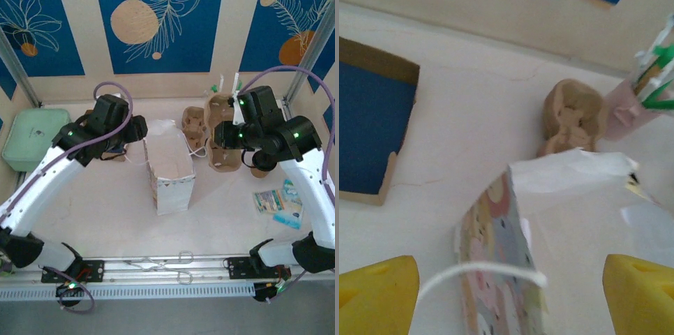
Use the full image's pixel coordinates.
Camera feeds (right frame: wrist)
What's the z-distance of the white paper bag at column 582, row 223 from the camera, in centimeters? The distance from the camera to the white paper bag at column 582, row 223 is 47.9 centimeters.
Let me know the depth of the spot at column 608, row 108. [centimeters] The camera sees the spot at column 608, row 108 at a depth of 51.0 centimeters.
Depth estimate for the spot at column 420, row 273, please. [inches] The spot at column 420, row 273 lies at roughly 14.5 inches from the camera.
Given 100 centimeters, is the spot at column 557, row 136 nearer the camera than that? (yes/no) Yes.
